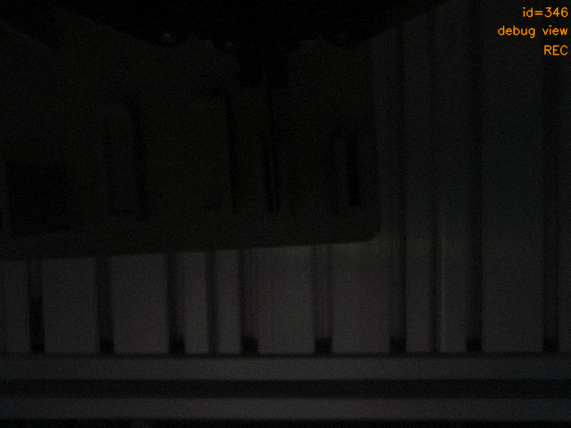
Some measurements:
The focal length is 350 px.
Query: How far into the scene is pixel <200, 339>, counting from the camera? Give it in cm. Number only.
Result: 19
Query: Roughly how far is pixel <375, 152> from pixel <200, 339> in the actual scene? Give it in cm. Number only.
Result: 14
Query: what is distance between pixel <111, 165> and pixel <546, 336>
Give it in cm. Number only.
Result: 25
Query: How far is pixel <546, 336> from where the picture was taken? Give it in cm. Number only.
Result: 19
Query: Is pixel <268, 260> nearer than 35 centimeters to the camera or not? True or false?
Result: true
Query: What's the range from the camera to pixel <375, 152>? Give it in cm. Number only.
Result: 18
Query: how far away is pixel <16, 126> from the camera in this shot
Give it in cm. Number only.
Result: 18
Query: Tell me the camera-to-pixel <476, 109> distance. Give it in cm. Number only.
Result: 18
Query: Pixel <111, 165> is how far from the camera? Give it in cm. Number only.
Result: 17
